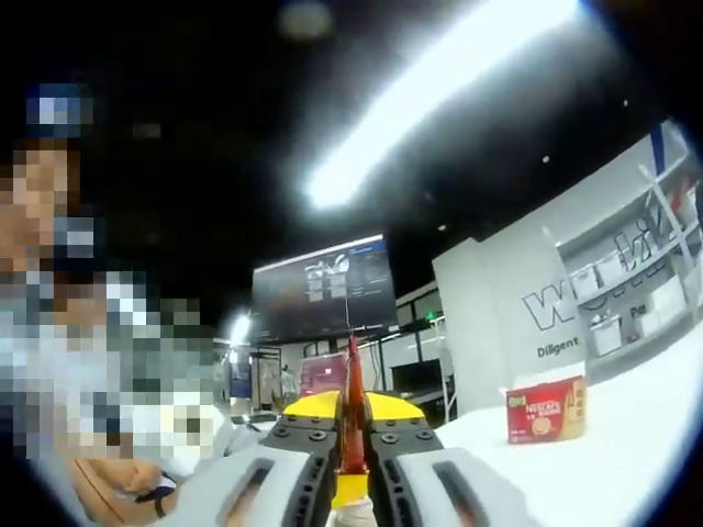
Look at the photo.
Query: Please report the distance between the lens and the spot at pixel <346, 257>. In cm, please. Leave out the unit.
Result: 85.5
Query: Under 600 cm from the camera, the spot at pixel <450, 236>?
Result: Yes.
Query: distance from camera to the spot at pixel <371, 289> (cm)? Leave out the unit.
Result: 78.4
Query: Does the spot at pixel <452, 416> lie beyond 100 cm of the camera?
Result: Yes.
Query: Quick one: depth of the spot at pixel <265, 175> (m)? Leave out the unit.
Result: 1.787
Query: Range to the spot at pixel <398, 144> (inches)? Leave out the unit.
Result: 65.9
